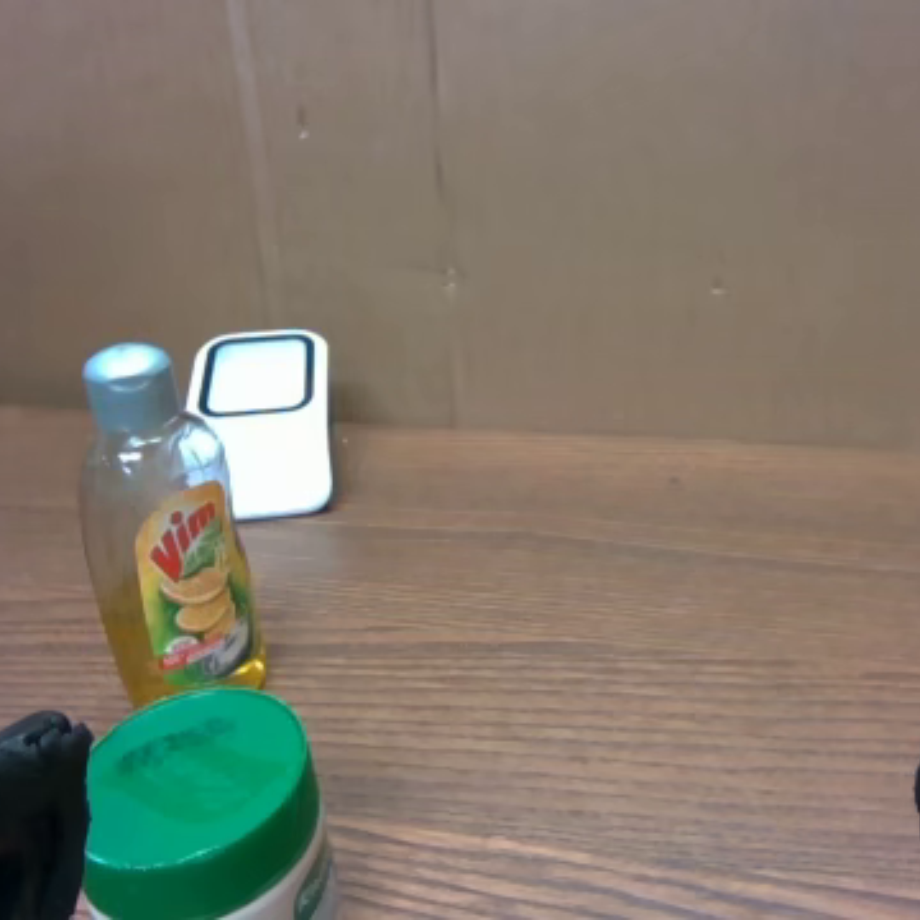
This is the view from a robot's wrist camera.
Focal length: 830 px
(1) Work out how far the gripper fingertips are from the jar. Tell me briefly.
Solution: 6.0in.
